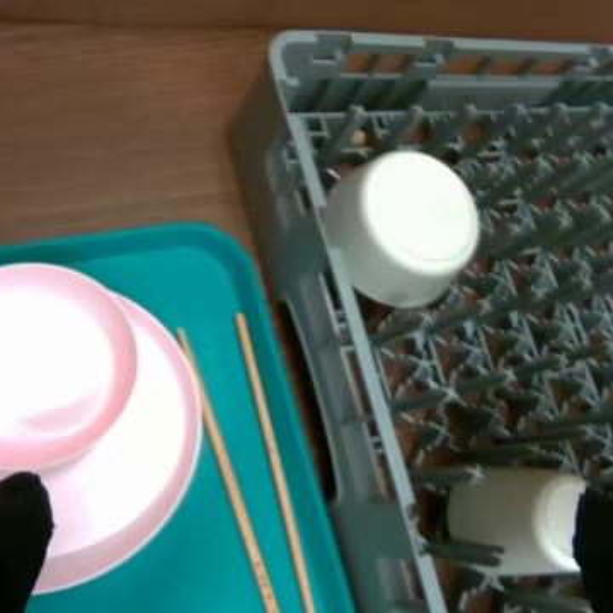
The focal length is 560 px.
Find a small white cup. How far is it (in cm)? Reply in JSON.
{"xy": [402, 220], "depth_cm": 37.9}
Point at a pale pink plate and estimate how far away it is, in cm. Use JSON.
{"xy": [118, 487], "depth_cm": 35.3}
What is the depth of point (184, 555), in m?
0.359
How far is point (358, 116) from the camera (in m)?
0.430
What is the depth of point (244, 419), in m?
0.398
